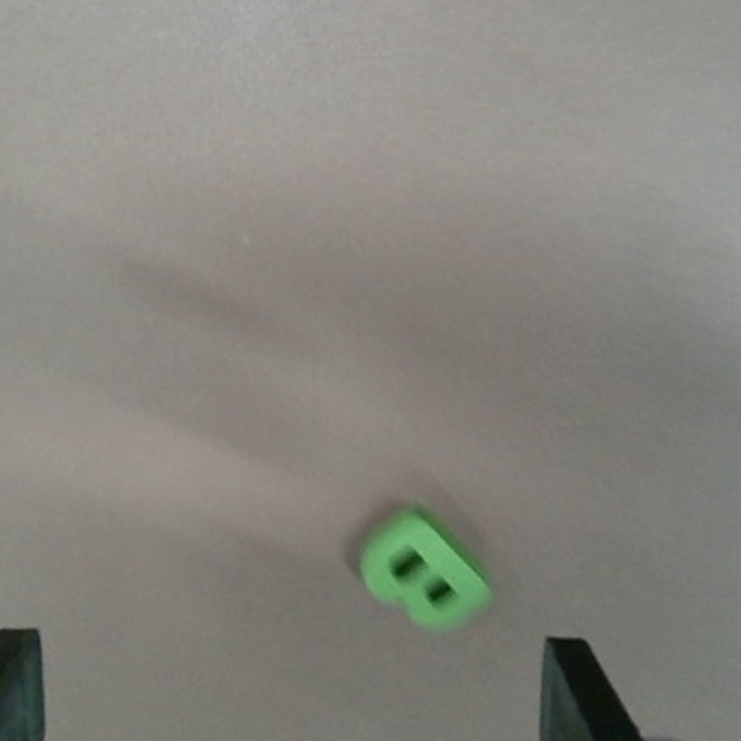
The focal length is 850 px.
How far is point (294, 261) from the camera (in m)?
0.207
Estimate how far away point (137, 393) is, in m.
0.217
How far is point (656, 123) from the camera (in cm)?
19.6
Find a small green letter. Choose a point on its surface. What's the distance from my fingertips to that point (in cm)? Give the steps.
Where the fingertips would meet: pixel (293, 677), depth ~ 16.4 cm
Small green letter: pixel (415, 566), depth ~ 22.9 cm
Forward = object depth - fingertip depth = 22.9 - 16.4 = 6.5 cm
Right of the fingertips ~ 2.9 cm
Down from the fingertips ~ -0.5 cm
Total distance = sqrt(forward**2 + right**2 + down**2) = sqrt(6.5**2 + 2.9**2 + (-0.5)**2) = 7.1 cm
